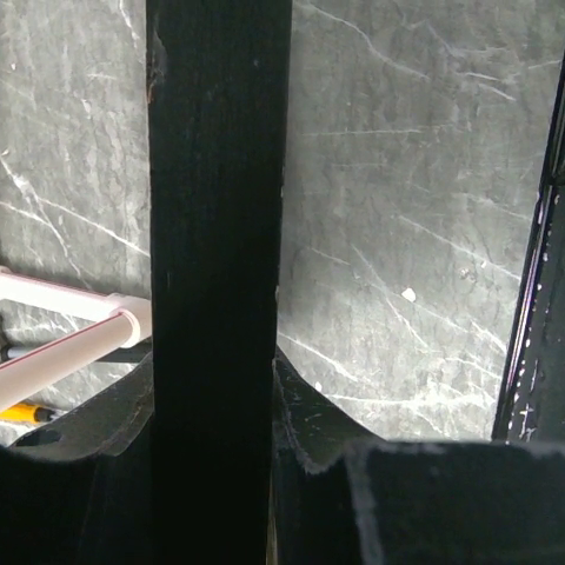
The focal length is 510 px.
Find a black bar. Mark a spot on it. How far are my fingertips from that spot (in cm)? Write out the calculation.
Where the fingertips would meet: at (225, 345), depth ≈ 14.9 cm
Black bar: at (217, 41), depth ≈ 7.4 cm
Ahead = object depth - fingertip depth = 7.4 - 14.9 = -7.5 cm
Right of the fingertips ≈ 0.2 cm
Down from the fingertips ≈ -5.3 cm
Straight-line distance = √(ahead² + right² + down²) = √((-7.5)² + 0.2² + (-5.3)²) = 9.2 cm
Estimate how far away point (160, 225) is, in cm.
8.2
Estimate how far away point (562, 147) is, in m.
0.321
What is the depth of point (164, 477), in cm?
9.5
